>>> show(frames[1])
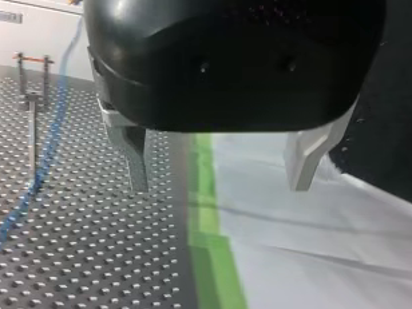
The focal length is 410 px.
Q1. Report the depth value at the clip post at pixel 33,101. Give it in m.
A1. 0.443

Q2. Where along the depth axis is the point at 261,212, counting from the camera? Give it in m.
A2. 0.577

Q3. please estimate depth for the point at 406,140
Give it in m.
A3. 0.723

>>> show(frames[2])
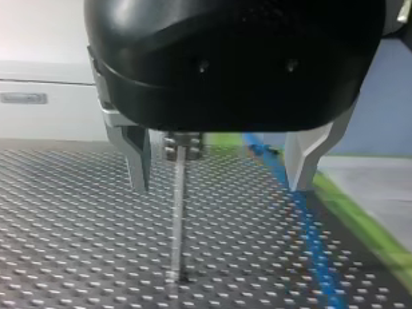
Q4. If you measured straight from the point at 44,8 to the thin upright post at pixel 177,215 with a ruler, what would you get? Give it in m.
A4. 1.138

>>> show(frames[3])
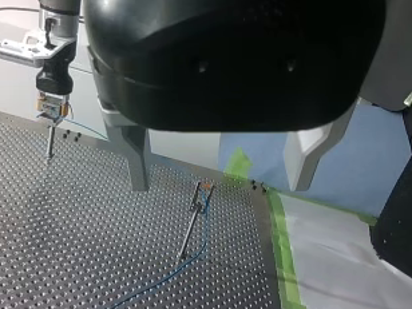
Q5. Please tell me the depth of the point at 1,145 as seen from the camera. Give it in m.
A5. 0.930

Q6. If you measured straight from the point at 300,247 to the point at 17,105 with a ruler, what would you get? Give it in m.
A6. 1.174

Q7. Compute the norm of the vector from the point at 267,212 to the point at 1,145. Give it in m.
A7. 0.659

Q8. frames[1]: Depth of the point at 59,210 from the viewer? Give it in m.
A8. 0.471

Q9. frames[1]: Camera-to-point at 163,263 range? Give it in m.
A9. 0.434

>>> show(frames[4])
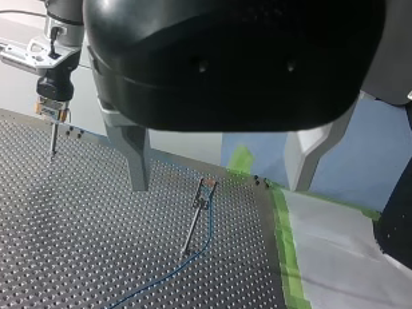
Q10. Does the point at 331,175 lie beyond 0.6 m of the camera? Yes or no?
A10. Yes

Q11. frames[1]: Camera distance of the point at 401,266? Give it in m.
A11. 0.544

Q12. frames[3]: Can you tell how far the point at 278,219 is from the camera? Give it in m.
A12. 1.010

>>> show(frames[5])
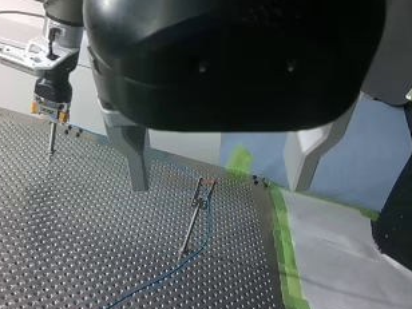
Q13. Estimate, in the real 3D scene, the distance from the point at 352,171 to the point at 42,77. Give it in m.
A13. 0.984

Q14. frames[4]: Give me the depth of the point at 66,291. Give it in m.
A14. 0.613

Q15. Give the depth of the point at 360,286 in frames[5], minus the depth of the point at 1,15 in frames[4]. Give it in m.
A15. -0.763

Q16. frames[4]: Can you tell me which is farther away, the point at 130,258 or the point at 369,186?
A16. point at 369,186

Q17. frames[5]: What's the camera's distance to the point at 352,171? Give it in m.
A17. 1.337

